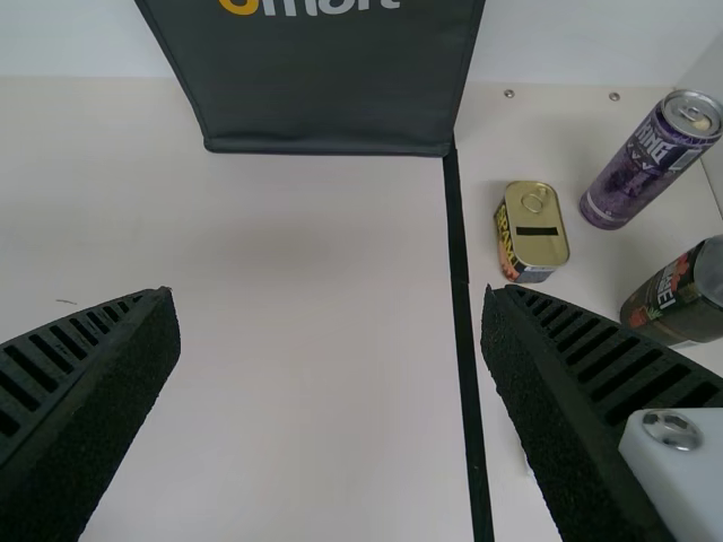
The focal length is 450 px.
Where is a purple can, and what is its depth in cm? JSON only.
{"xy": [681, 127], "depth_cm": 37.2}
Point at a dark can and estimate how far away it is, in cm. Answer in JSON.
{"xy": [676, 309], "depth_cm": 37.2}
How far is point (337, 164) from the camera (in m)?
0.533
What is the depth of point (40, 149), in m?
0.535
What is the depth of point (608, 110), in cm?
58.0
